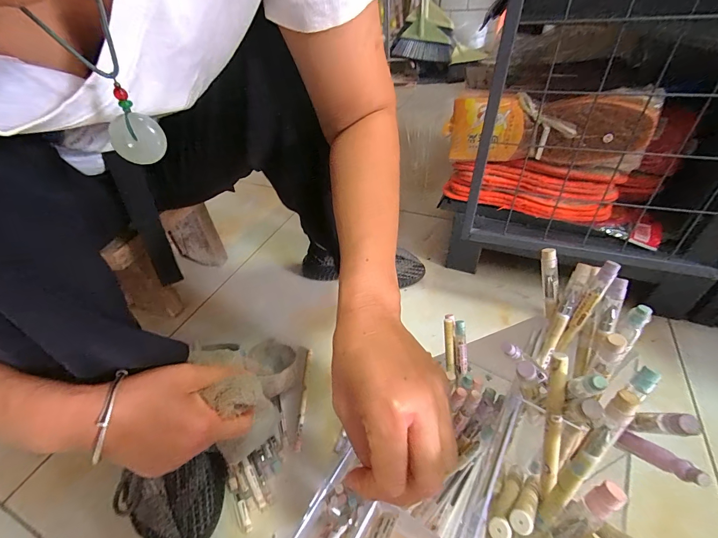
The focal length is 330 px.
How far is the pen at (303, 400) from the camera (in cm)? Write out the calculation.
Edge pixels: (309, 349), (297, 451)
True size across the line of sight ≈ 15.3 cm
Size in the image = sqrt((309 - 297)^2 + (451 - 349)^2) = 103 px
Depth = focal length * true size / size in the image = 330 * 15.3 / 103 = 49.0 cm
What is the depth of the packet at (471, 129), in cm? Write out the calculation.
Edge pixels: (445, 127), (525, 127)
True size across the line of sight ≈ 12.1 cm
Size in the image = 525 - 445 = 80 px
Depth = focal length * true size / size in the image = 330 * 12.1 / 80 = 49.9 cm
